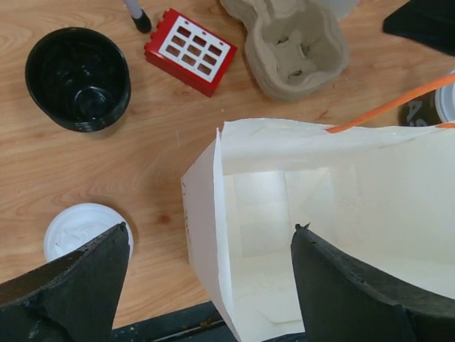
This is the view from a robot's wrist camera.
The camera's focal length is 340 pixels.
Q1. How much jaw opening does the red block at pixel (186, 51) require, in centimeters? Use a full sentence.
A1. The width of the red block at pixel (186, 51) is 6.9 cm.

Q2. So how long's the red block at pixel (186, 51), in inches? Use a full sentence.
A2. Measured end to end, the red block at pixel (186, 51) is approximately 3.8 in.

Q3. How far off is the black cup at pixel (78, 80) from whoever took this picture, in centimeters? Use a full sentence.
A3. The black cup at pixel (78, 80) sits 37.1 cm from the camera.

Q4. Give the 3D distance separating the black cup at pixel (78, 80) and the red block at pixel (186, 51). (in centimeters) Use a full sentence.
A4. The red block at pixel (186, 51) lies at a distance from the black cup at pixel (78, 80) of about 13.3 cm.

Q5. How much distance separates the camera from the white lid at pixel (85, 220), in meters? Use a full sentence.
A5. The white lid at pixel (85, 220) appears at a camera distance of 0.384 m.

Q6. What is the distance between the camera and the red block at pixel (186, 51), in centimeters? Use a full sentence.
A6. In camera coordinates, the red block at pixel (186, 51) has a depth of 41.4 cm.

